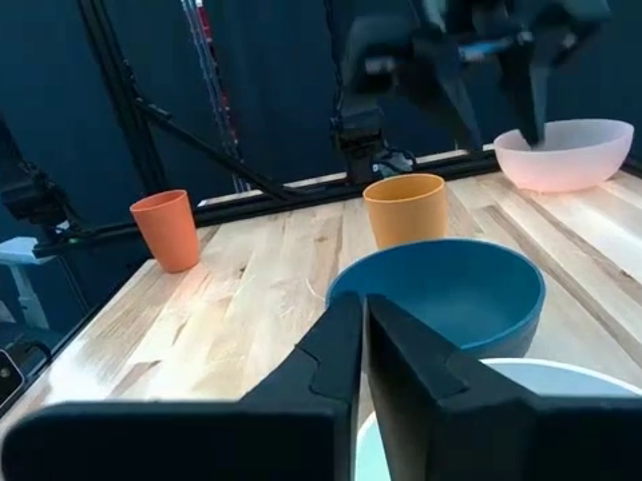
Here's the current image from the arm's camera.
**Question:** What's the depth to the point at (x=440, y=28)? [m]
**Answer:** 0.294 m

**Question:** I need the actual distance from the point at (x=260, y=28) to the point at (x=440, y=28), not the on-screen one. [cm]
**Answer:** 146.2 cm

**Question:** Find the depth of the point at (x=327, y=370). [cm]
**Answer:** 6.6 cm

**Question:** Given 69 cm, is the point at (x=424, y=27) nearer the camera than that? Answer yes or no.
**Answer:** yes

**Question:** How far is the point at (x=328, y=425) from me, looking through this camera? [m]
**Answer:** 0.034 m

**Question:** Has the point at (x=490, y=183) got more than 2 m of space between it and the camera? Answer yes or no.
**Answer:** no

